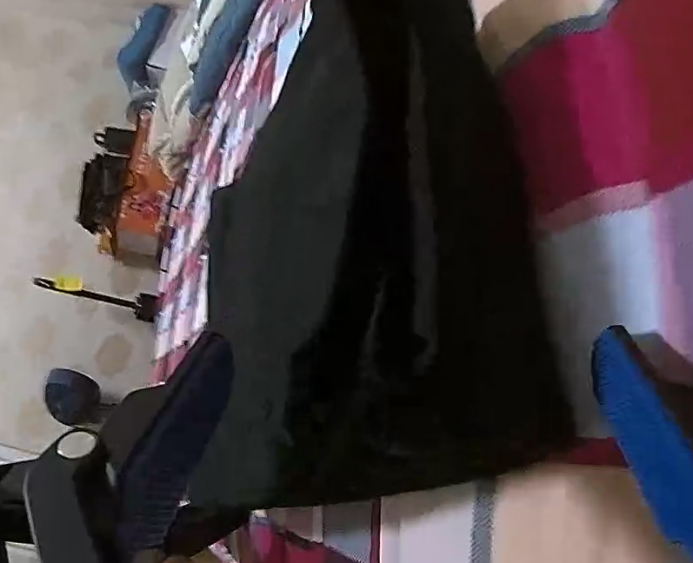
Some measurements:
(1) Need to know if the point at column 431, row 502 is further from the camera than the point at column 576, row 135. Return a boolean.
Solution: True
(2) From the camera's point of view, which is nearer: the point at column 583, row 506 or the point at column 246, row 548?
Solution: point at column 583, row 506
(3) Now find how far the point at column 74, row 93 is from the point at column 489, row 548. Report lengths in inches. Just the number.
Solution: 99.8
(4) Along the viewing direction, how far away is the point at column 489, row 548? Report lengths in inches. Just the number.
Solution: 5.3
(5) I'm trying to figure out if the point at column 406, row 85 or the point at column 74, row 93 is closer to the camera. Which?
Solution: point at column 406, row 85
